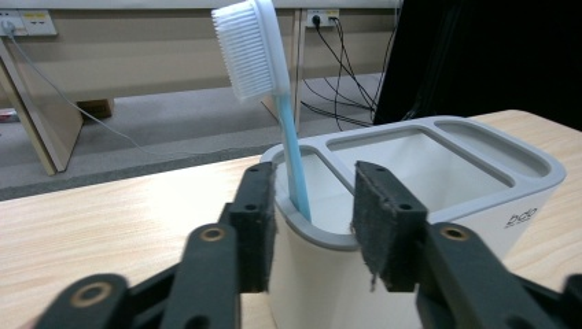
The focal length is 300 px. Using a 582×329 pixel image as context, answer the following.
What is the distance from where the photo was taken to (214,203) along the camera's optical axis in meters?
0.287

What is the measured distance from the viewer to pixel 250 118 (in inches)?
74.99

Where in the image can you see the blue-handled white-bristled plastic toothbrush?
[275, 88]

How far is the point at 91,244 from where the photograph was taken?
241 mm

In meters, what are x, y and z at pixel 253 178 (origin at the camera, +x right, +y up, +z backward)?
(-0.011, -0.005, -0.092)

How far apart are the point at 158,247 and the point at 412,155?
20.5 cm

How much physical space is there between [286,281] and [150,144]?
1642 mm

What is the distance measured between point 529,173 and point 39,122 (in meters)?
1.544

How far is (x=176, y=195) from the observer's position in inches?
11.64

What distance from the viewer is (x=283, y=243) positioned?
4.15 inches

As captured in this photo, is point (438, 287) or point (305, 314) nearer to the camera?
point (438, 287)

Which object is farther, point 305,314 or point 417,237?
point 305,314

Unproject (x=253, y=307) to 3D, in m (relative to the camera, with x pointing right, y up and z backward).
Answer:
(-0.024, -0.096, -0.198)

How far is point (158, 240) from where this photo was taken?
24.6 centimetres

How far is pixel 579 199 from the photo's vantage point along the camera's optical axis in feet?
1.015

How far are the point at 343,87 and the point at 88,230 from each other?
71.24 inches

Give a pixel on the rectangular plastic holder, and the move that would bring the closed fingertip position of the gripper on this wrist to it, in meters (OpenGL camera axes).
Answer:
(445,178), offset (0.083, -0.002, -0.065)

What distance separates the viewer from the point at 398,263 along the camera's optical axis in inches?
2.90

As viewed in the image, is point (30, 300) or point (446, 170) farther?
point (30, 300)
